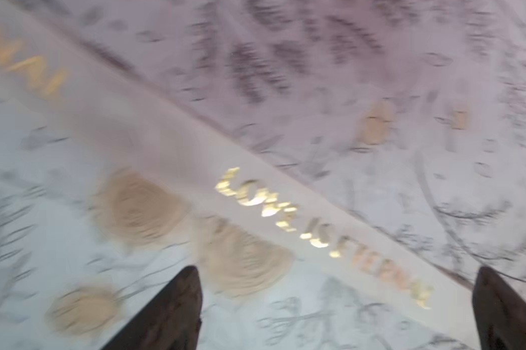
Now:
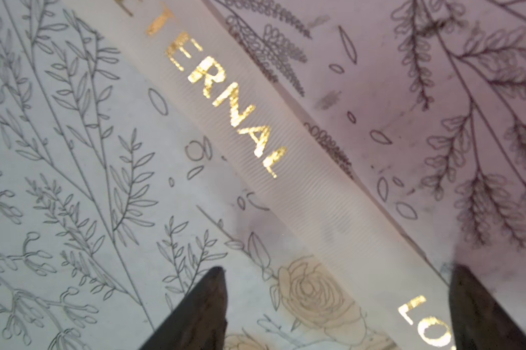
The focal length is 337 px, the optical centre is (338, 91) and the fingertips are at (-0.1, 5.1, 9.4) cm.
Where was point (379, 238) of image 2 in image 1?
[178, 127]
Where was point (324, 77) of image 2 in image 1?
out of view
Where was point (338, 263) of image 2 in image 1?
[151, 165]
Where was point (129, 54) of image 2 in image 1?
out of view
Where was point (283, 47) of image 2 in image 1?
out of view
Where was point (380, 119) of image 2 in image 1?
[144, 21]
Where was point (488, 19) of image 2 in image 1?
out of view
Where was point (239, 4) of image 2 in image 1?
out of view
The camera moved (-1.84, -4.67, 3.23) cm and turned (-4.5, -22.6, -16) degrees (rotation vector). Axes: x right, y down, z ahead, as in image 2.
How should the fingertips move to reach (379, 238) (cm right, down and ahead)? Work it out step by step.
Match in image 1: (178, 127)
Lens distortion: small
Without the rotation = (178, 127) rotated by (4.5, 22.6, 16) degrees = (320, 75)
Disparity in y = 75 - 238 = -163 px
Pixels from centre = 75 - 91 = -16 px
Depth = (focal length * move down - pixels from centre * move ahead) / disparity = (337 * (-4.67) - (-16) * 3.23) / (-163) = (-1573.79 - (-51.68)) / (-163) = -1522.11 / (-163) = 9.3 cm
Right of the camera ≈ 1.1 cm
Down from the camera ≈ 3.8 cm
Offset = (right, down, depth) - fingertips = (1.1, 3.8, 9.3) - (-0.1, 5.1, 9.4) = (1.2, -1.3, -0.1) cm
Between the fingers? maybe
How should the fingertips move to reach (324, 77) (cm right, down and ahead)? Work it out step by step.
Match in image 1: out of view, so can't triangulate
Depth ≈ 8.6 cm
Right of the camera = (x - centre x) * depth / focal length = (324 - 338) * 8.6 / 337 = -0.4 cm
Down from the camera = (y - centre y) * depth / focal length = (77 - 91) * 8.6 / 337 = -0.4 cm
Offset = (right, down, depth) - fingertips = (-0.4, -0.4, 8.6) - (-0.1, 5.1, 9.4) = (-0.3, -5.5, -0.8) cm
Between the fingers? no
